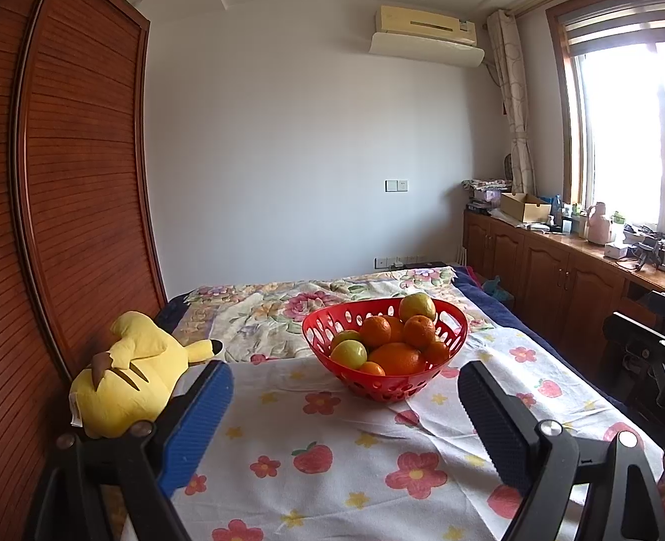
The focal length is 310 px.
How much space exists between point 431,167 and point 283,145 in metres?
1.103

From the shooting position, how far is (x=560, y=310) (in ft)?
4.286

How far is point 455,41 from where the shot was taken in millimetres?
1649

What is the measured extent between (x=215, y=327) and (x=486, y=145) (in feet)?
7.637

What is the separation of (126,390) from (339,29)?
2.394m

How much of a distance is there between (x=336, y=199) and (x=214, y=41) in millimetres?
1560

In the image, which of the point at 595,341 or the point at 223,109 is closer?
the point at 595,341

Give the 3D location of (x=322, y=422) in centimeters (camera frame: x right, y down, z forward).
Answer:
(-1.6, 20.2, 37.4)

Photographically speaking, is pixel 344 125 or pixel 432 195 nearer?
pixel 344 125

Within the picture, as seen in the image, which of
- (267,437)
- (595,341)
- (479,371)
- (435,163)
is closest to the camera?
(479,371)

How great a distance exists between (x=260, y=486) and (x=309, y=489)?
0.184 feet

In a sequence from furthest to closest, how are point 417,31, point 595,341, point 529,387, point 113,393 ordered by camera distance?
point 417,31 > point 595,341 > point 113,393 > point 529,387

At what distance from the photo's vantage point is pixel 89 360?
658mm

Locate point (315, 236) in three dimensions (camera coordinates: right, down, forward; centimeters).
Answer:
(-12.8, -25.0, 224.0)

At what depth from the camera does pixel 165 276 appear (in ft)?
7.195

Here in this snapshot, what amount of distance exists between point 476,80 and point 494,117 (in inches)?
13.51

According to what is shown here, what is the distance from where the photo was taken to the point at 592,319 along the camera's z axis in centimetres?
106.8

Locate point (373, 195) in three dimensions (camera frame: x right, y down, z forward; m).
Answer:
(0.296, -0.546, 2.189)

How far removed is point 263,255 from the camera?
7.360 feet

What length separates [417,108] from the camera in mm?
1996

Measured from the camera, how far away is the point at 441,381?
1.439 ft

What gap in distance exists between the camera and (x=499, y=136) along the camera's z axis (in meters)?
2.102

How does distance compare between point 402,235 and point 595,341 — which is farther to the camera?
point 402,235
